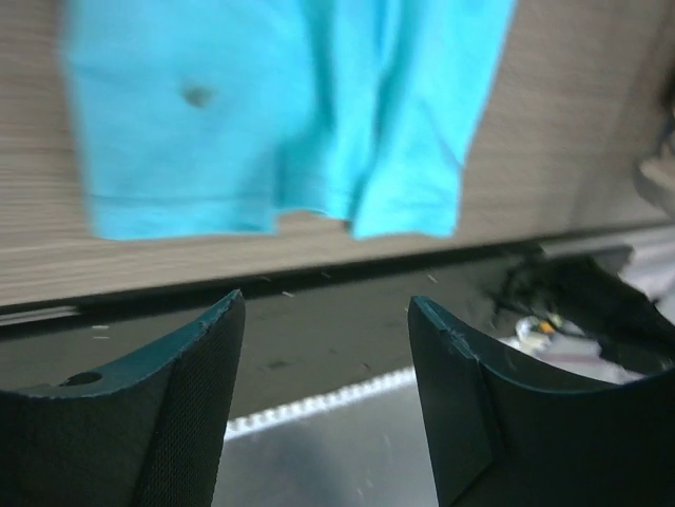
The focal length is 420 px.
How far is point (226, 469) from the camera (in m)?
0.326
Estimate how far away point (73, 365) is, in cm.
21.9
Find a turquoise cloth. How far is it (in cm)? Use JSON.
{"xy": [226, 115], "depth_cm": 19.3}
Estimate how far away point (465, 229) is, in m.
0.321
